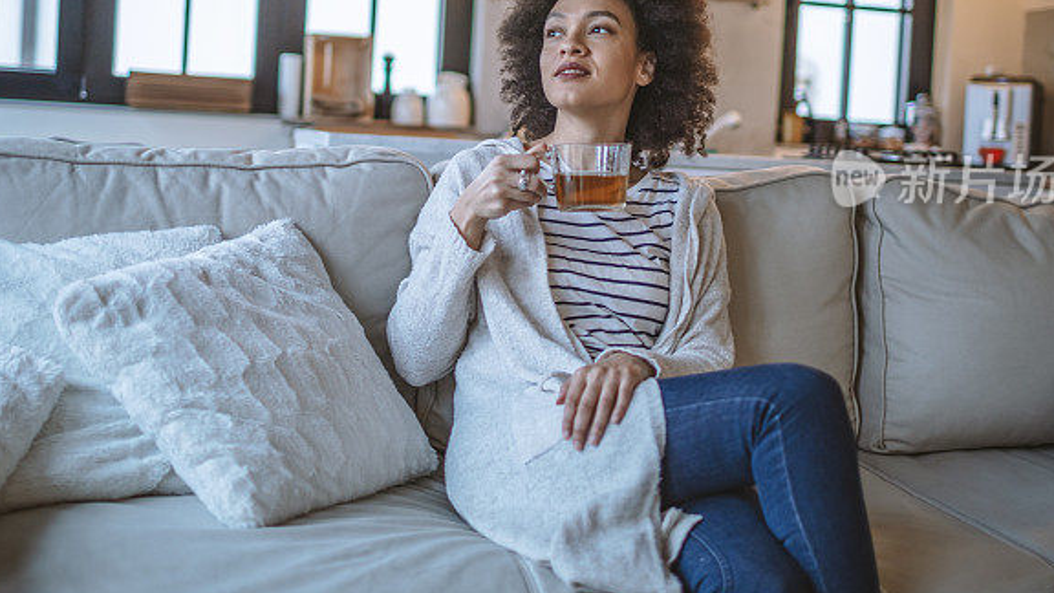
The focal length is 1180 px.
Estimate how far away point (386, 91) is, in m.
4.562
